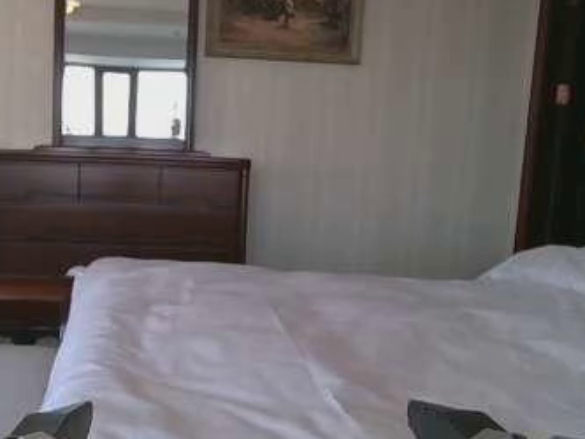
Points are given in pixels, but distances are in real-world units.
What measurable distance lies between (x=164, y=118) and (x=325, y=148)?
849mm

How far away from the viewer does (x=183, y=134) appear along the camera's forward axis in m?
3.459

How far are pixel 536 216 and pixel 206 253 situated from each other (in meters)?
1.831

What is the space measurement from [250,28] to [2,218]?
1.536 m

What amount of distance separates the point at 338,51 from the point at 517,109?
1036mm

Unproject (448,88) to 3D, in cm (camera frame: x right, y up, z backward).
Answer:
(80.8, 68.1, -379.2)

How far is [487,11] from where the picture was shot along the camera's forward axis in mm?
3800

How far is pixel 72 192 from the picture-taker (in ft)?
9.670

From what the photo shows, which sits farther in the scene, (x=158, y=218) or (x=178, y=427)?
(x=158, y=218)

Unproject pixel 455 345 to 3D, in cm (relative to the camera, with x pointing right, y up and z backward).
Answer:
(24.2, -18.9, -106.1)

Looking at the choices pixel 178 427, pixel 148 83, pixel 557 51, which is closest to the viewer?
pixel 178 427

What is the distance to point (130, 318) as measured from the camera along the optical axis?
3.655 feet

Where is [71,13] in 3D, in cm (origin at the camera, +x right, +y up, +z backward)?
(-106.6, 99.4, -329.0)

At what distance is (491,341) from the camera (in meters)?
1.089

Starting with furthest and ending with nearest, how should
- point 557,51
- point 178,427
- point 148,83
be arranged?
point 557,51, point 148,83, point 178,427

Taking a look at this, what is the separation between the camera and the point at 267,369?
2.824ft

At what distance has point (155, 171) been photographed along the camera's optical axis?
3.023 metres

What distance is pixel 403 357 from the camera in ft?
3.191

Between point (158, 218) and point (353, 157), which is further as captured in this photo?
point (353, 157)

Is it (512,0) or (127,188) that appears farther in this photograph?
(512,0)

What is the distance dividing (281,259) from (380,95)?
0.989 metres

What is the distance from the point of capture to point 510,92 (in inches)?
152.43

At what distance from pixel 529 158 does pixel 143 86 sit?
2.054 metres
